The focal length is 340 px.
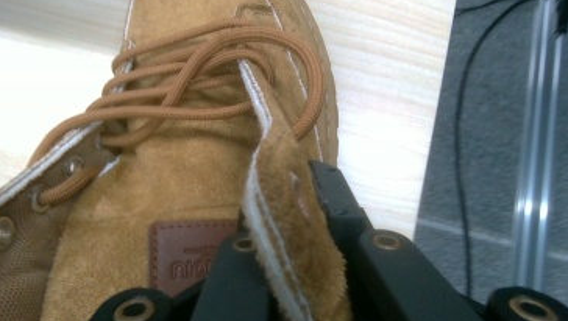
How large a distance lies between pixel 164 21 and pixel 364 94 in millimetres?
136

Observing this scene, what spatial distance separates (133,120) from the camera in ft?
0.552

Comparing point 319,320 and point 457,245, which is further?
point 457,245

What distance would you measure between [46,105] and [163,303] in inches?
8.78

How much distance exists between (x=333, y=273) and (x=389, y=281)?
1.3 cm

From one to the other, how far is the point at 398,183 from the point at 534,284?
90.4 cm

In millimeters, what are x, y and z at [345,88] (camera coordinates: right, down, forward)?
(42, -50, 236)

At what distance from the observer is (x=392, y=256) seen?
0.070 meters

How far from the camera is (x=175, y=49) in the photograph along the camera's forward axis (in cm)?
17.8

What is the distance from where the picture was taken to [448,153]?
908 millimetres

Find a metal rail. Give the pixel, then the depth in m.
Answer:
(536, 158), 0.927 m

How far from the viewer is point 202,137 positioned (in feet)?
0.535

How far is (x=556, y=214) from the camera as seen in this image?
35.74 inches

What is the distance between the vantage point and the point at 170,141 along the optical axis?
0.538ft

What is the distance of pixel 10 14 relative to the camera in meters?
0.230

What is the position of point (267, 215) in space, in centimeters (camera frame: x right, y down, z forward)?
(-0.4, 1.2, 7.2)

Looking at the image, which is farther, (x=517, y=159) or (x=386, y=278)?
(x=517, y=159)
